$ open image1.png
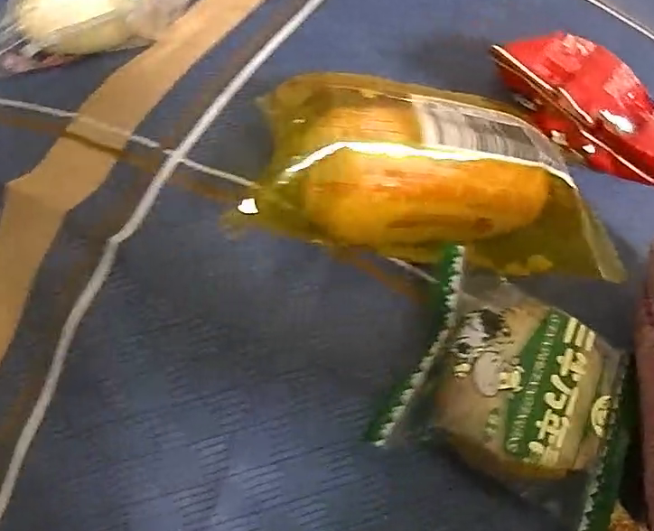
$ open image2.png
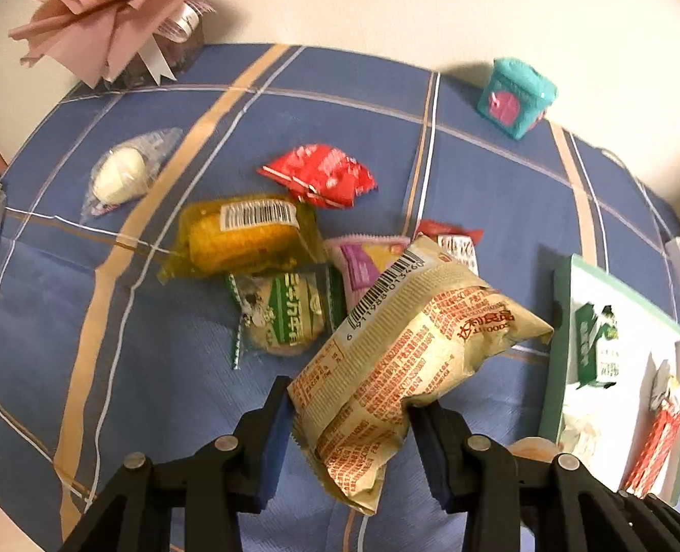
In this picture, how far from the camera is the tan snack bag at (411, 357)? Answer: 9 centimetres, roughly.
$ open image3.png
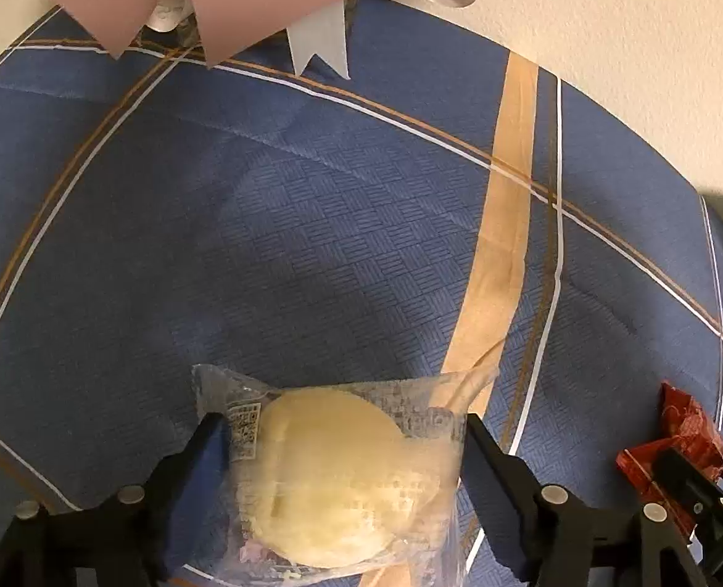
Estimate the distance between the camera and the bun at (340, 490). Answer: Approximately 9 centimetres.
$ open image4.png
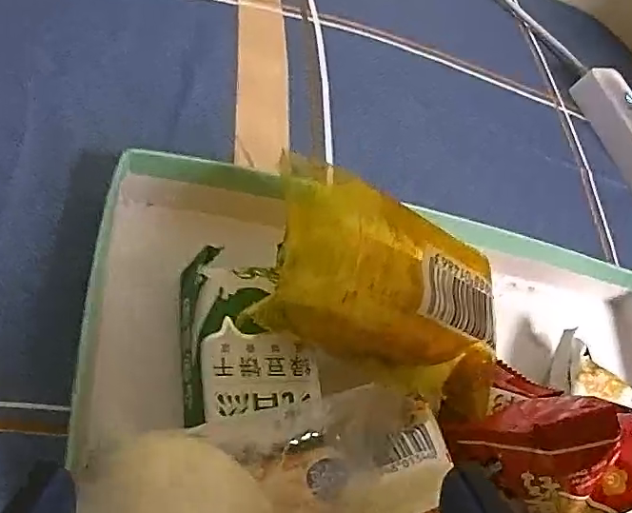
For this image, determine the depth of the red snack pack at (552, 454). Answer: The red snack pack at (552, 454) sits about 16 centimetres away.
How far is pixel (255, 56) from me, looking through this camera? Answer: Close to 28 centimetres.
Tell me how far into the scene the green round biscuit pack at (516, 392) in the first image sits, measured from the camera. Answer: The green round biscuit pack at (516, 392) in the first image sits about 14 centimetres away.
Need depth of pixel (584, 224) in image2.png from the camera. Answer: Looks like 27 centimetres.
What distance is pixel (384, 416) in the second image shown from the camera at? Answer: Pixel (384, 416) in the second image shown sits about 9 centimetres away.
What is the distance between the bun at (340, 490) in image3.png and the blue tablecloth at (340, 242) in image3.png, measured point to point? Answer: I'd say 9 centimetres.
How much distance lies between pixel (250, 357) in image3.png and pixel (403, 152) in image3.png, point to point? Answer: That's roughly 12 centimetres.
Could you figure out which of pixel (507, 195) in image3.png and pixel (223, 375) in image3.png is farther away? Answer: Pixel (507, 195) in image3.png, by depth.
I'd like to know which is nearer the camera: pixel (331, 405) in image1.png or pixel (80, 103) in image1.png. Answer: pixel (331, 405) in image1.png
